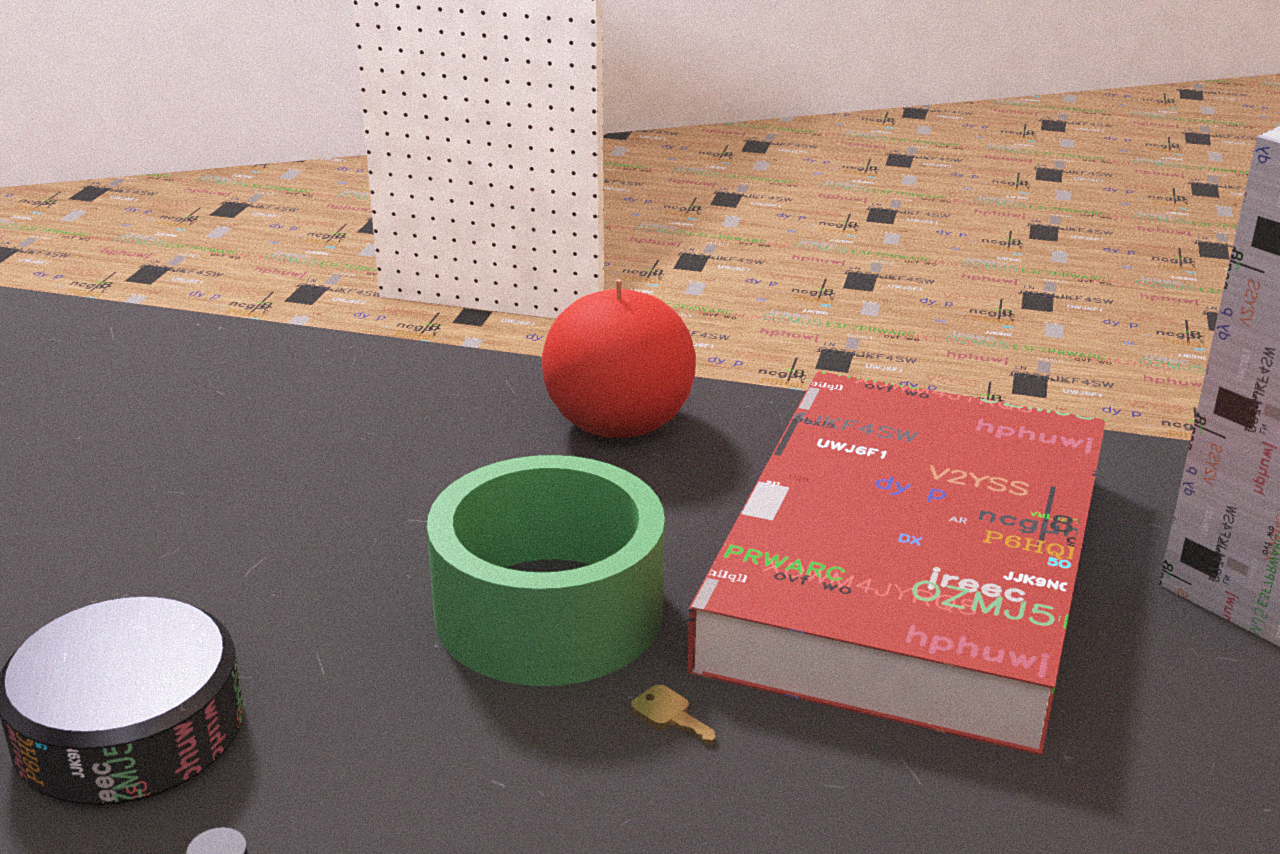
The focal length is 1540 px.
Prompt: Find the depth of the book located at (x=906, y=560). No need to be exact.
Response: around 63 centimeters

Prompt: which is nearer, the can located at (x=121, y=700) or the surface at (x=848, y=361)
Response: the can located at (x=121, y=700)

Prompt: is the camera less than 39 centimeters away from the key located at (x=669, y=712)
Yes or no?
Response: no

